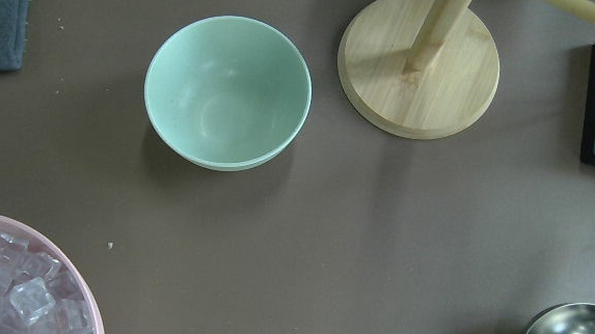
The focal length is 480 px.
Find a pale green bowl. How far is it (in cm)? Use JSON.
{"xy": [227, 88], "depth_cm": 43.4}
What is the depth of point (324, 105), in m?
0.446
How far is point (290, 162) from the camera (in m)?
0.433
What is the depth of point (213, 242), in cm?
41.6
